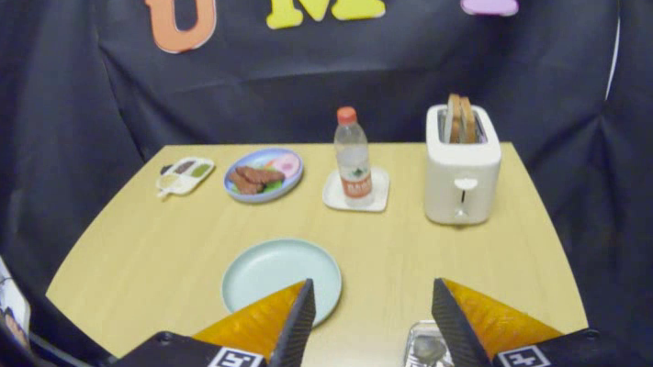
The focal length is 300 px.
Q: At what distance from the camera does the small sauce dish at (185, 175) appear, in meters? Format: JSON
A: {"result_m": 0.79}
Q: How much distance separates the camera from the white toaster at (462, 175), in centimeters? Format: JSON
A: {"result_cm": 43}
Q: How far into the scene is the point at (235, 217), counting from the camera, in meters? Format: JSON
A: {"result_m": 0.64}
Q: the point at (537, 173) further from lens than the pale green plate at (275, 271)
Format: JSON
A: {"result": true}
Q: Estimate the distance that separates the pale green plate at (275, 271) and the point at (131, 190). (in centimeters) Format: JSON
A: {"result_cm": 64}
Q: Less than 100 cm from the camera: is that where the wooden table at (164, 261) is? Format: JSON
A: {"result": true}
